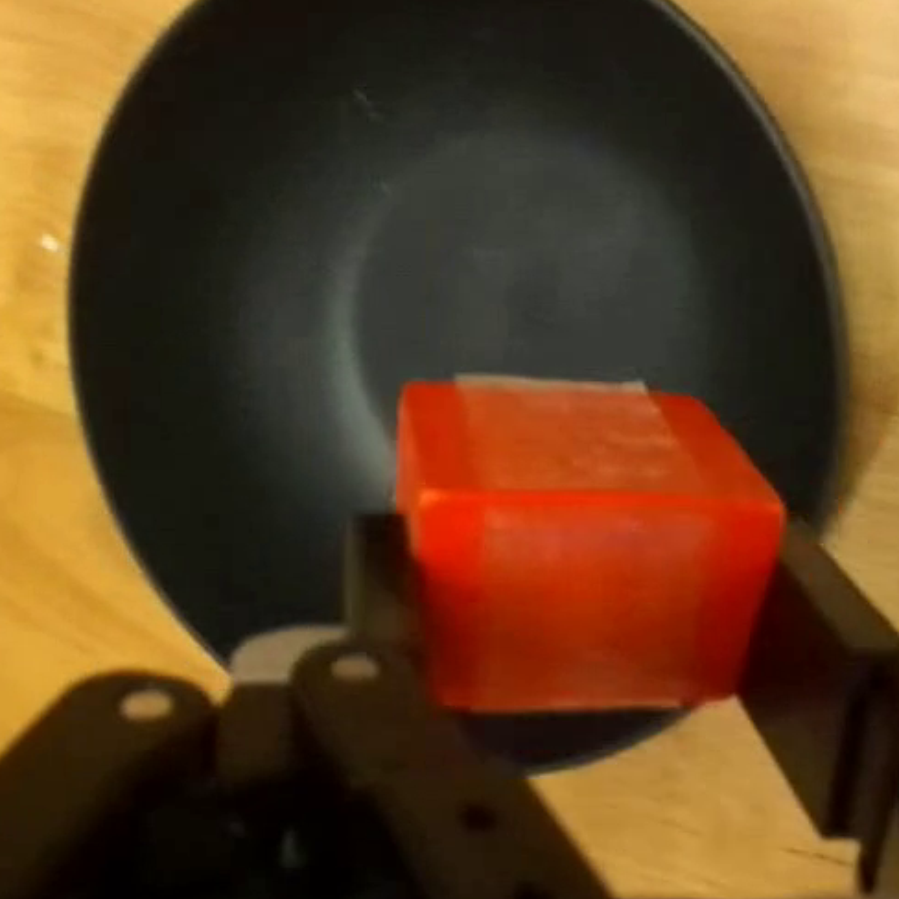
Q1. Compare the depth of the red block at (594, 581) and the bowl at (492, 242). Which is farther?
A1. the bowl

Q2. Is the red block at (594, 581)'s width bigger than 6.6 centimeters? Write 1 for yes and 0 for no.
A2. 0

